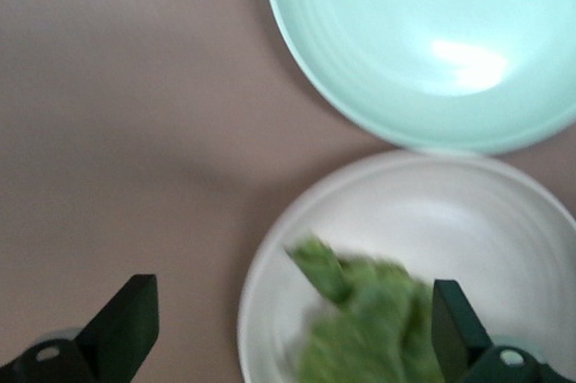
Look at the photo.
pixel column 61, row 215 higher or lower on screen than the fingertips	higher
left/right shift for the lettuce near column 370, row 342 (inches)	right: 1.3
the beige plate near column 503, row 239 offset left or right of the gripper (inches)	right: 4.3
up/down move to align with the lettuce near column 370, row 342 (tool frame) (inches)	down: 2.4
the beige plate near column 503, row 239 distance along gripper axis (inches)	3.7
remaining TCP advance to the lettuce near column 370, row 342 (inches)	3.1
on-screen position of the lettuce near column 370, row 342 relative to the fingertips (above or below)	below
